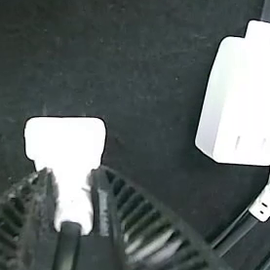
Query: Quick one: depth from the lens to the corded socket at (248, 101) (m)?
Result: 0.175 meters
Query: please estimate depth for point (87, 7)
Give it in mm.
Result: 161 millimeters
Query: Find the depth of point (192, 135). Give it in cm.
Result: 19.4 centimeters
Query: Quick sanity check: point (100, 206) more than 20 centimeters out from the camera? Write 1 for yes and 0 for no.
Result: 0
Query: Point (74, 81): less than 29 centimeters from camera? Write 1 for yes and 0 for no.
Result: 1
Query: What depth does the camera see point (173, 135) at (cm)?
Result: 19.2 centimeters
